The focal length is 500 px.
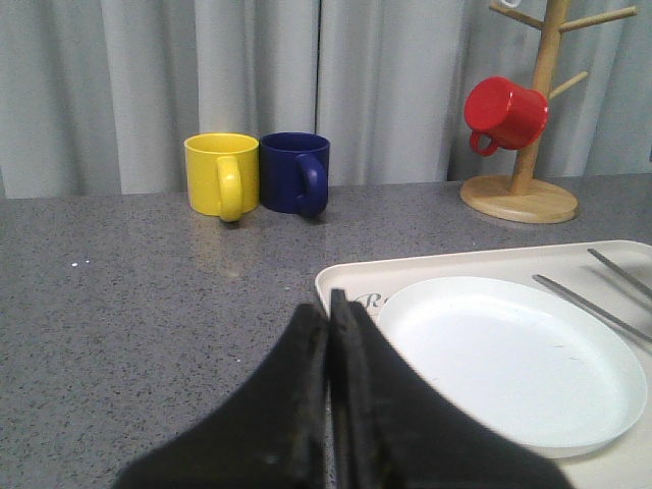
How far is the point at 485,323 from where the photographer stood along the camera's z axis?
418 mm

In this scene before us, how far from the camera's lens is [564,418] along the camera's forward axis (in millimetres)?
328

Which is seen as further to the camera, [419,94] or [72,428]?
[419,94]

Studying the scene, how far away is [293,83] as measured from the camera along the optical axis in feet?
2.108

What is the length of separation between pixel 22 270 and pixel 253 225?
0.229 meters

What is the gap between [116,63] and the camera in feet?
1.920

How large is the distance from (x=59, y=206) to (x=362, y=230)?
365mm

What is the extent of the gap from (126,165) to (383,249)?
0.346 meters

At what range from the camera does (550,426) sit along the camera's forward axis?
321 millimetres

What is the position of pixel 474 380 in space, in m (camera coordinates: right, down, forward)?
(0.104, 0.112, 0.356)

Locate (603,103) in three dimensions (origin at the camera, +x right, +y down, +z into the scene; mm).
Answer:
(415, -178, 755)

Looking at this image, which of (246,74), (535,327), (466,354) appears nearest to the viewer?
(466,354)

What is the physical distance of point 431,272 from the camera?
49.1cm

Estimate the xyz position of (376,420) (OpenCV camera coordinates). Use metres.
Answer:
(0.007, 0.027, 0.068)

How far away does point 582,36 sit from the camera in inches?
27.49

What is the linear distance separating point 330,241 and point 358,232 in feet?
0.135

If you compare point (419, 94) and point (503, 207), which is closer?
point (503, 207)

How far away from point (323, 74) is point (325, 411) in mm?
594

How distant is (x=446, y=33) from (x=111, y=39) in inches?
16.06

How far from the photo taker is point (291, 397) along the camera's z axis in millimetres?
74

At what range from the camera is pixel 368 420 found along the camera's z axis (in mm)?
72

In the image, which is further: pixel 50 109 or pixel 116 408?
pixel 50 109

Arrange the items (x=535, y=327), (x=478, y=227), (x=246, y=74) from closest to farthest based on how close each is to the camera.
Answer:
(x=535, y=327) → (x=478, y=227) → (x=246, y=74)
